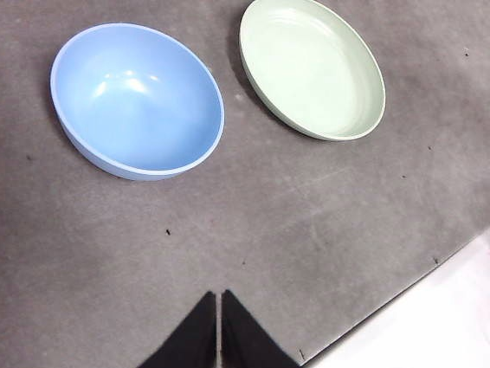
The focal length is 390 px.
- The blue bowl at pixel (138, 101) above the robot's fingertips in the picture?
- Yes.
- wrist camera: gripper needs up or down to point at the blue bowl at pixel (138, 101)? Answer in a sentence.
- Head up to aim at the blue bowl.
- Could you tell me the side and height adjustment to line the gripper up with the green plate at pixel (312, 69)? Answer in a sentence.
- I'd say 112 mm to the right and 61 mm up.
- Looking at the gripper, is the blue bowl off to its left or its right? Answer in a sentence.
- For the blue bowl, it's left.
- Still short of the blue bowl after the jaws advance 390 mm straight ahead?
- No.
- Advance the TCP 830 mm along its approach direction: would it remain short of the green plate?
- No.
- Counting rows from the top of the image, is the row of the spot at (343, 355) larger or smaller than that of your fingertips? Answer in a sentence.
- The row number is larger for the spot at (343, 355).
